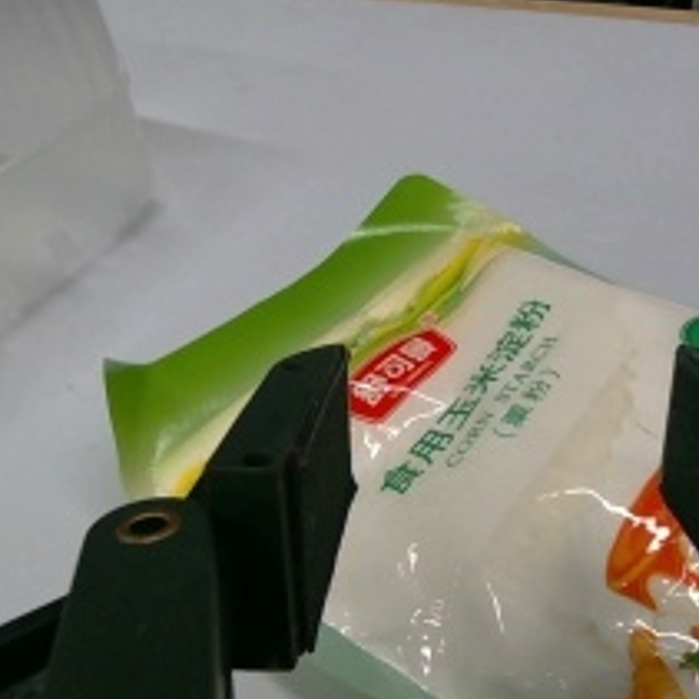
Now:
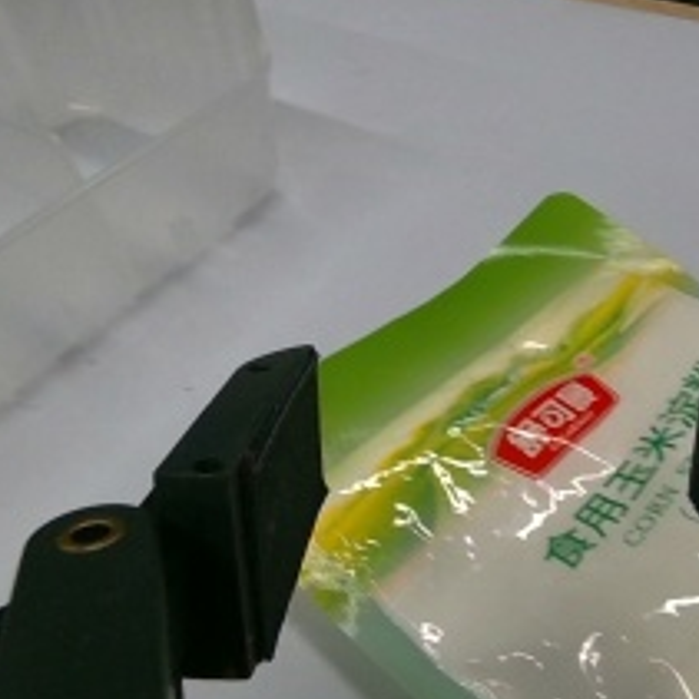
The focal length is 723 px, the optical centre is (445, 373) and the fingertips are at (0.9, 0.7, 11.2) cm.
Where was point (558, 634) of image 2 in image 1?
[385, 551]
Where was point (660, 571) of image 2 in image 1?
[473, 484]
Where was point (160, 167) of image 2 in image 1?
[27, 184]
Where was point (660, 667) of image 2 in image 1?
[466, 565]
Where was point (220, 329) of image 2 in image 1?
[101, 331]
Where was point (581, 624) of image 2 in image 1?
[404, 539]
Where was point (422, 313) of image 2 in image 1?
[284, 295]
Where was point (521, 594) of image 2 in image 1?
[359, 523]
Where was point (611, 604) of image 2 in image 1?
[431, 519]
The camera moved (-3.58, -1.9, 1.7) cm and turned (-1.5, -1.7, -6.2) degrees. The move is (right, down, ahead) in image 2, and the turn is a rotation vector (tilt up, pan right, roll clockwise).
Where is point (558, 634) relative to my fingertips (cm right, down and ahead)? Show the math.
Same point in image 1: (385, 551)
Lens distortion: small
Without the rotation = (385, 551) rotated by (1.5, 1.7, 6.2) degrees = (389, 524)
Shift in x = 389 - 558 = -169 px
Pixels from centre = 389 - 445 = -56 px
Depth = (focal length * move right - pixels from centre * move ahead) / shift = (723 * (-3.58) - (-56) * 1.7) / (-169) = (-2588.34 - (-95.2)) / (-169) = -2493.14 / (-169) = 14.8 cm
Right of the camera = (x - centre x) * depth / focal length = (558 - 445) * 14.8 / 723 = 2.3 cm
Down from the camera = (y - centre y) * depth / focal length = (634 - 373) * 14.8 / 723 = 5.3 cm
From the fingertips = (right, down, depth) - fingertips = (2.3, 5.3, 14.8) - (0.9, 0.7, 11.2) = (1.4, 4.6, 3.6) cm
Would closing now pinch that exact spot? no
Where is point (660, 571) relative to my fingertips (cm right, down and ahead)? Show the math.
Same point in image 1: (473, 484)
Lens distortion: small
Without the rotation = (473, 484) rotated by (1.5, 1.7, 6.2) degrees = (483, 468)
Shift in x = 483 - 660 = -177 px
Pixels from centre = 483 - 445 = 38 px
Depth = (focal length * move right - pixels from centre * move ahead) / shift = (723 * (-3.58) - 38 * 1.7) / (-177) = (-2588.34 - 64.6) / (-177) = -2652.94 / (-177) = 15.0 cm
Right of the camera = (x - centre x) * depth / focal length = (660 - 445) * 15.0 / 723 = 4.5 cm
Down from the camera = (y - centre y) * depth / focal length = (571 - 373) * 15.0 / 723 = 4.1 cm
From the fingertips = (right, down, depth) - fingertips = (4.5, 4.1, 15.0) - (0.9, 0.7, 11.2) = (3.6, 3.4, 3.8) cm
Would closing now pinch that exact spot? no
